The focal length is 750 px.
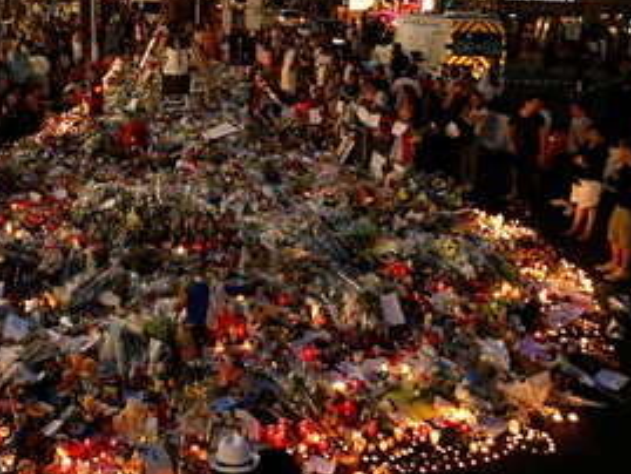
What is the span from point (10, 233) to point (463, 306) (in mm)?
5541

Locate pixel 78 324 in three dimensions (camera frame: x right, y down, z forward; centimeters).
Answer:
(-237, 89, 737)

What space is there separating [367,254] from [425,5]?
42.9 m

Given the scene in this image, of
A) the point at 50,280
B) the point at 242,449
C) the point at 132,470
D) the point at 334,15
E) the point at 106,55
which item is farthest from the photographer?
the point at 334,15

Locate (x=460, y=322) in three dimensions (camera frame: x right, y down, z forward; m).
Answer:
(1.47, 0.88, 8.39)

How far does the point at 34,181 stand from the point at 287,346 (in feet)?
19.0

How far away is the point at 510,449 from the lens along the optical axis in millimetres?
6740

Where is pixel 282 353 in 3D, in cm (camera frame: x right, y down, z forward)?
(-34, 111, 740)

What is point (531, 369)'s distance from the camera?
7812mm

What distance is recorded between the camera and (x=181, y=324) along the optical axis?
7.17 m

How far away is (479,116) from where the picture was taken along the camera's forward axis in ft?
45.4

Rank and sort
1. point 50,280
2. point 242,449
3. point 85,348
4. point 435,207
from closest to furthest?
point 242,449 → point 85,348 → point 50,280 → point 435,207

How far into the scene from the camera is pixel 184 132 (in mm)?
13300

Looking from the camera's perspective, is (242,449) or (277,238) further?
(277,238)

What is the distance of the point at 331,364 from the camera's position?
7502 mm

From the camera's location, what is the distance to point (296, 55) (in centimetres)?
1965

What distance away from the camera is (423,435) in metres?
6.74

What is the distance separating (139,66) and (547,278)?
15241 millimetres

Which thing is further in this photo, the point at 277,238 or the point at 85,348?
the point at 277,238

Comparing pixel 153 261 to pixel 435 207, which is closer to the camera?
pixel 153 261

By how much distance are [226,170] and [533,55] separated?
36.4m

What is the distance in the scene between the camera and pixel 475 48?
25.6m

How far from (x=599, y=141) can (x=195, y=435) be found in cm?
764
